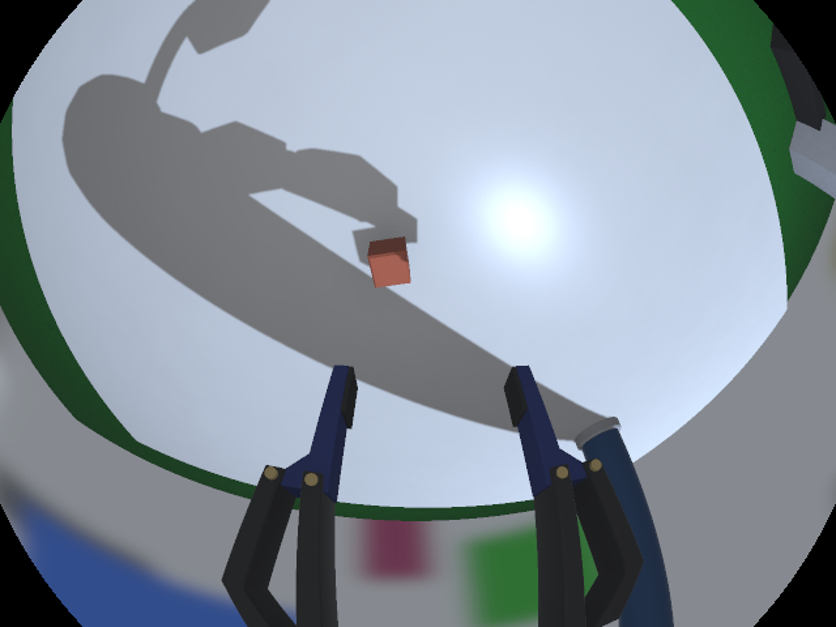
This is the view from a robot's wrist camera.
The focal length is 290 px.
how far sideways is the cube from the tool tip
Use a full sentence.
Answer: The sideways correction needed to align the end effector with the cube is 2.2 cm to the left.
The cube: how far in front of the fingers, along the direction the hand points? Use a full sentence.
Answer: Looking down the gripper's axis, the fingertips are behind the cube by 6.5 cm.
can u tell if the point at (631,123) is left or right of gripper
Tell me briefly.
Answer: Measured against the claw, the point at (631,123) lies right.
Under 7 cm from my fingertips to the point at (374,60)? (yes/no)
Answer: no
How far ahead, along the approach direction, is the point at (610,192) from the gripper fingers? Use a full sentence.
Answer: The forward distance from the fingertips along the approach axis to the point at (610,192) is 9.6 cm.
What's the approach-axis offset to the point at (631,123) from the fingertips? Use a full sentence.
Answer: Depth-wise, along the approach, the point at (631,123) lies in front of the fingers by 9.7 cm.
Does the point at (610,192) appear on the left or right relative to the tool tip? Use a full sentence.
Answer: To grasp the point at (610,192), the jaws have to slide right.
